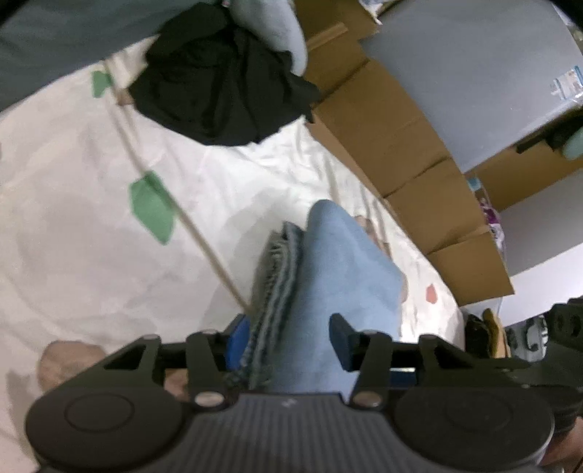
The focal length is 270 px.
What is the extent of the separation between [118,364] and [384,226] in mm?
544

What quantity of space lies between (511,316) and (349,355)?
0.89 meters

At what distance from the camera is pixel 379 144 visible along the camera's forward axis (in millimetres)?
592

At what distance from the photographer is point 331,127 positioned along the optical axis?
60.1 centimetres

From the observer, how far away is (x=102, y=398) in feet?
0.16

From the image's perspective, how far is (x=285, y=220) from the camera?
1.215ft

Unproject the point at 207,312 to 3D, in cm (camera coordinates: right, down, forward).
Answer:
(-8.2, 6.3, 25.4)

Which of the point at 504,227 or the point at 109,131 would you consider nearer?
the point at 109,131

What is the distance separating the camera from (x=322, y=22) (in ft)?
1.41

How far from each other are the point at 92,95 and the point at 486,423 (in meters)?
0.41

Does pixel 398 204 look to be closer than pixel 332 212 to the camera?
No

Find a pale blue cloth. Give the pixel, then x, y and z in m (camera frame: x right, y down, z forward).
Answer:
(269, 26), at (-0.032, -0.361, 0.319)

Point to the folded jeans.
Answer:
(338, 273)

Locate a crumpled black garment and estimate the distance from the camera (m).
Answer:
(218, 84), 0.310 m

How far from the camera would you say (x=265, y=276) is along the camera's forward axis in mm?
315

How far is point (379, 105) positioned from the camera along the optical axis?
52.8 centimetres

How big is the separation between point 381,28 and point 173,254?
0.62 meters

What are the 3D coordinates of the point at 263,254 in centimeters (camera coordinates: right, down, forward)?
(-3.1, 0.7, 32.4)

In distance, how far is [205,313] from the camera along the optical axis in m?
0.25

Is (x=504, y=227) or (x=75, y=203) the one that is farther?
(x=504, y=227)
